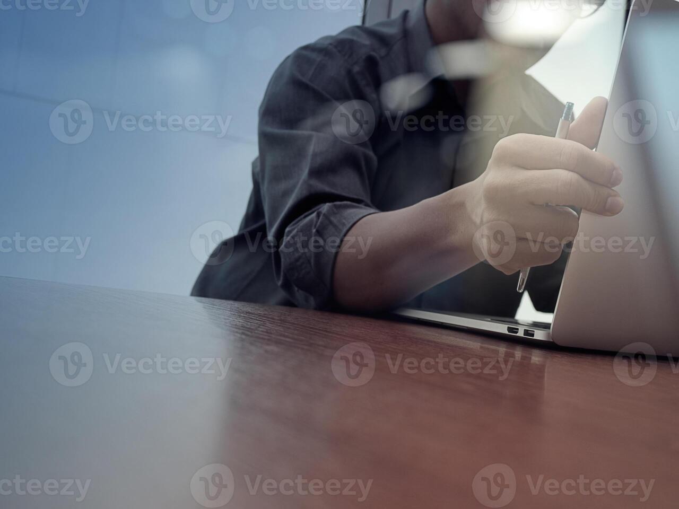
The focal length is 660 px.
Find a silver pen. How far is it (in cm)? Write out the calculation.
Position in the image: (557, 135)
Edges: (519, 291), (570, 103)
Apparent size = sqrt((570 - 519)^2 + (291 - 103)^2) = 195 px
Real size: about 13.3 cm
Distance = focal length * real size / apparent size = 660 * 13.3 / 195 = 45.0 cm
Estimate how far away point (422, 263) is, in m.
0.570
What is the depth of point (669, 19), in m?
0.382
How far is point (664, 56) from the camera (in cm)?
38.3
